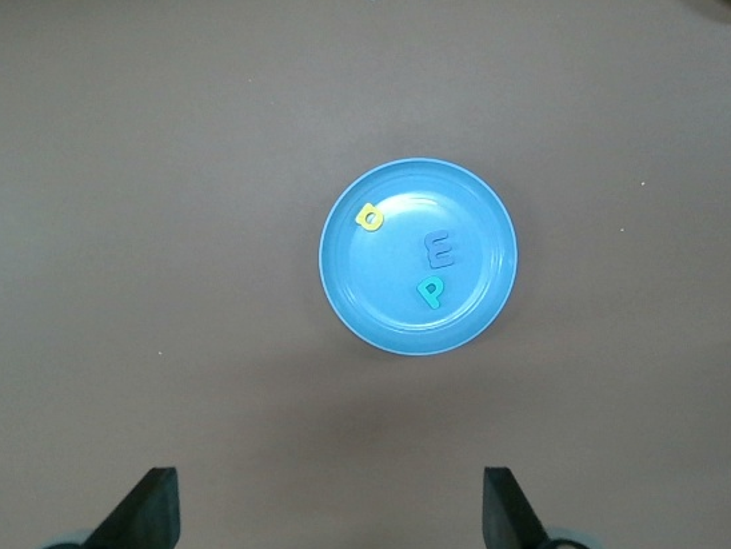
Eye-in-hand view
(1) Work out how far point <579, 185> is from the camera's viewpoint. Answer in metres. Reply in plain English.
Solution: About 0.530 meters.
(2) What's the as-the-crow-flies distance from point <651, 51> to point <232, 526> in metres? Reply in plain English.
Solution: They're about 0.671 meters apart.
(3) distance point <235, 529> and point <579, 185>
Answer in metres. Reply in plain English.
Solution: Around 0.529 meters, point to point.
